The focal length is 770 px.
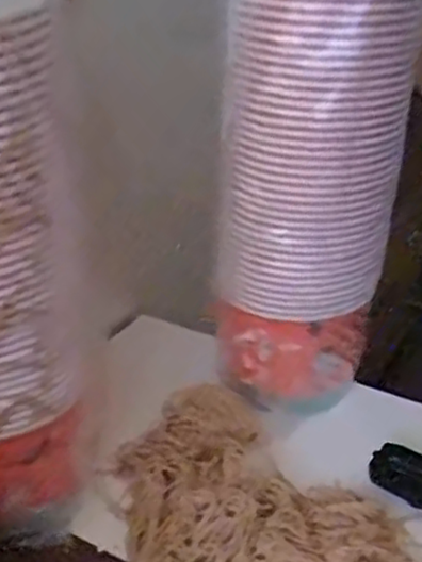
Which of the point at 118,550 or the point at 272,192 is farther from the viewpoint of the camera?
the point at 272,192

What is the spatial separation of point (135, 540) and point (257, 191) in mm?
343

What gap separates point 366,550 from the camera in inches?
24.14

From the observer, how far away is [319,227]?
75.6cm

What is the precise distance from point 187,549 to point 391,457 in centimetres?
24.0

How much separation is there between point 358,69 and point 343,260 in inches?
7.35

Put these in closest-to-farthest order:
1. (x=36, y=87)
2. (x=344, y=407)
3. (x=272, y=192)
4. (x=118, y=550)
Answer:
(x=36, y=87)
(x=118, y=550)
(x=272, y=192)
(x=344, y=407)

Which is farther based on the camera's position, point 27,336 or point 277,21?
point 277,21

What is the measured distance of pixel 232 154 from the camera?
0.726m

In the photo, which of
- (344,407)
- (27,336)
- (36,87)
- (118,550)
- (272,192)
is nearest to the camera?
(36,87)

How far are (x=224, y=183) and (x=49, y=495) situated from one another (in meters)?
0.335

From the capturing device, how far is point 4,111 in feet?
1.579

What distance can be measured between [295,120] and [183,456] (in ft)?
1.039

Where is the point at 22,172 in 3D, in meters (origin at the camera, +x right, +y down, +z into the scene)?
(-0.122, -0.069, 0.509)

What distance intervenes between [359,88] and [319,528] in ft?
1.229

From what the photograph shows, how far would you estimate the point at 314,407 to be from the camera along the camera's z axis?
80.7 cm

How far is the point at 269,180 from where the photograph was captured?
73.9 centimetres

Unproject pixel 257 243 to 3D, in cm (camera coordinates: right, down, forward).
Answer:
(4.7, -3.7, 79.1)

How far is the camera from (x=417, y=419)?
84.4 cm

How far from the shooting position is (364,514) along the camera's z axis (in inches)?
26.23

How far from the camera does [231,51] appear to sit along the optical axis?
2.237ft

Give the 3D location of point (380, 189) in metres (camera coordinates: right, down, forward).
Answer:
(0.154, -0.081, 0.720)

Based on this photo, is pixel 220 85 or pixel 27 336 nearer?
pixel 27 336
